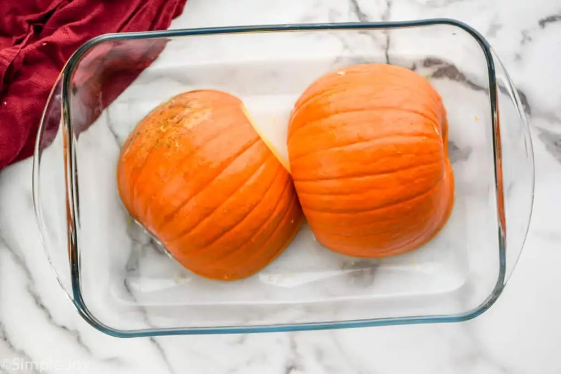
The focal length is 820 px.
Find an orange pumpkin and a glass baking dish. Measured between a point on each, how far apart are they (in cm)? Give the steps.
Orange pumpkin: pixel (371, 160), depth ~ 56.4 cm
Glass baking dish: pixel (269, 93), depth ~ 66.9 cm
Offset in the image plane ~ 9.2 cm
Depth offset = 66.9 - 56.4 = 10.5 cm
Straight-line distance = sqrt(offset in the image plane**2 + depth offset**2) = sqrt(9.2**2 + 10.5**2) = 14.0 cm
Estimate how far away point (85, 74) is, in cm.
65.0
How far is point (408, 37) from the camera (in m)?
0.659
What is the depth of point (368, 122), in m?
0.567
